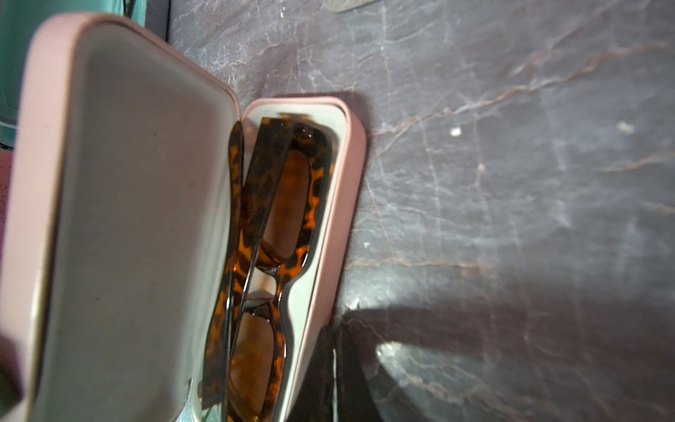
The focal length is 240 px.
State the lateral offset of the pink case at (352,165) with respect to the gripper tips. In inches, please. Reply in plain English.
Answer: 0.3 in right or so.
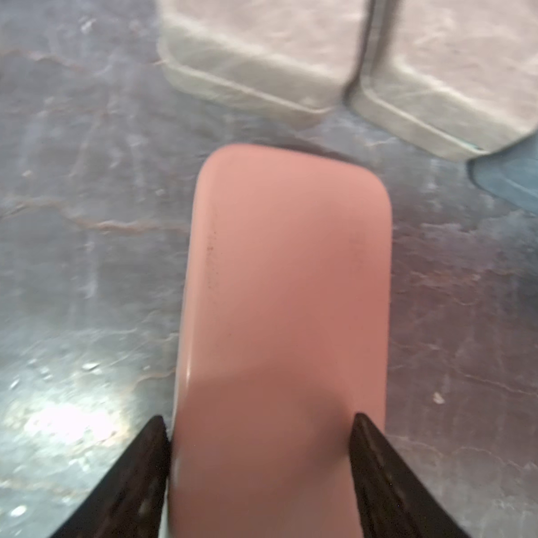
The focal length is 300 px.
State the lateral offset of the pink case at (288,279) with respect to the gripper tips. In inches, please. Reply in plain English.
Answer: 0.4 in right or so.
